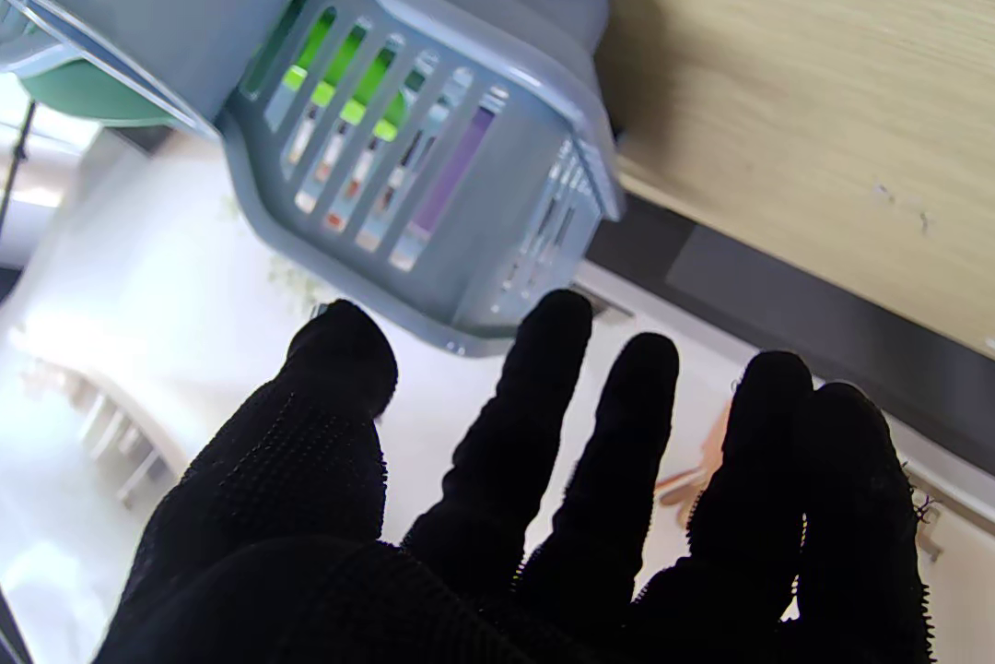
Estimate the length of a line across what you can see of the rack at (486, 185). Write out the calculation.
Actual size ≈ 21.7 cm
Edges: (232, 178), (614, 178)
Apparent size = 614 − 232 = 382 px
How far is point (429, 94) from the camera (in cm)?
24.5
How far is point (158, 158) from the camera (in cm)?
91.1
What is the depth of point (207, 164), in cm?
87.3
